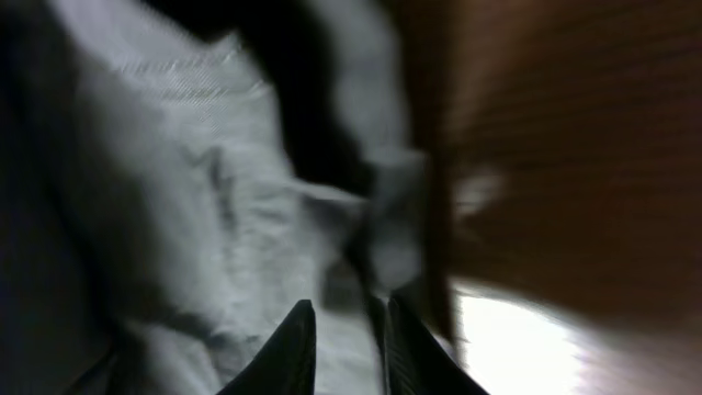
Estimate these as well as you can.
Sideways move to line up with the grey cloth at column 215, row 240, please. 5.4 centimeters left
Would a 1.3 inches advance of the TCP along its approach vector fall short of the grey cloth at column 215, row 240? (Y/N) Y
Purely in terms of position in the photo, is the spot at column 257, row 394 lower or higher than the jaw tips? lower
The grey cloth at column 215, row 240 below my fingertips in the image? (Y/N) N
